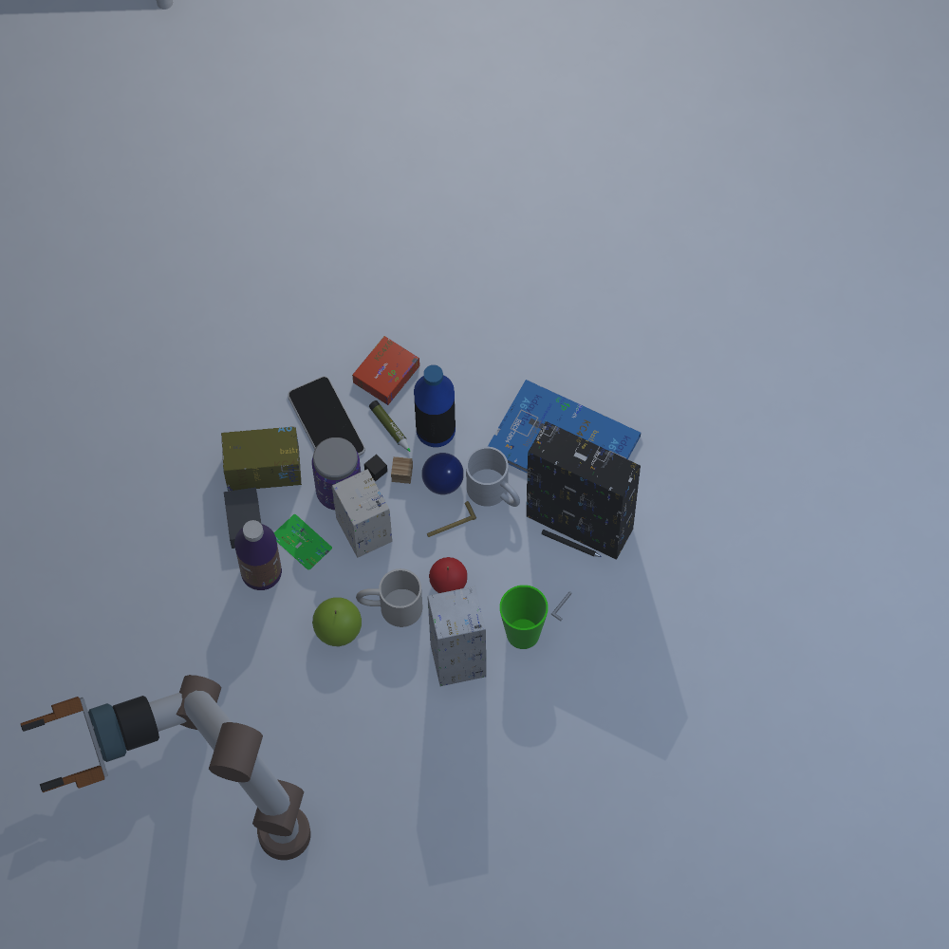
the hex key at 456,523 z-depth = 4.3m.
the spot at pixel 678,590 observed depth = 4.2m.
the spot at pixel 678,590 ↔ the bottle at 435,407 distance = 0.5m.
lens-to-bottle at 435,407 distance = 4.2m.
